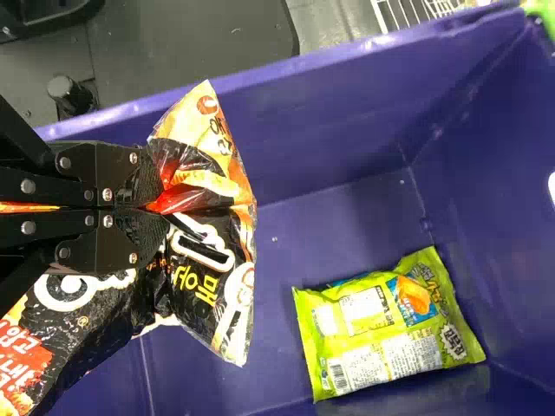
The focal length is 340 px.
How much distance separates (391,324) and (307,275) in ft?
0.307

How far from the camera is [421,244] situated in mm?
355

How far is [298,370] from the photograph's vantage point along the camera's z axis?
0.335m

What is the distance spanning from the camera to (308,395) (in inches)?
12.92

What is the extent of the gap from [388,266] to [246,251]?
22.7 cm

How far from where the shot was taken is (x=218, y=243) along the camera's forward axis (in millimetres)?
166

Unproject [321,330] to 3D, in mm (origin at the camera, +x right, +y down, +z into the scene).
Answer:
(38, 118, 323)

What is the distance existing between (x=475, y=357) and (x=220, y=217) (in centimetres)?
27.5

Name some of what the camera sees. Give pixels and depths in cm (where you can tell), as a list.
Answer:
- purple crate (339, 165)
- black-and-orange snack bag (208, 277): 16.6 cm
- green bag (381, 325): 31.4 cm

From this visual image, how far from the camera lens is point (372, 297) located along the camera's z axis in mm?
321

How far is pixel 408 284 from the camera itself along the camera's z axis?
12.68 inches

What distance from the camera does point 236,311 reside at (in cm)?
16.2

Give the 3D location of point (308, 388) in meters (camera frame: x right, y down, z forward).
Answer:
(0.026, 0.178, 0.330)

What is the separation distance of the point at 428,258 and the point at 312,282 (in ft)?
0.391

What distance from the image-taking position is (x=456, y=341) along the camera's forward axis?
0.306 m

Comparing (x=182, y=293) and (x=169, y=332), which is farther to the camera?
(x=169, y=332)

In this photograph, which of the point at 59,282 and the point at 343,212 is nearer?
the point at 59,282
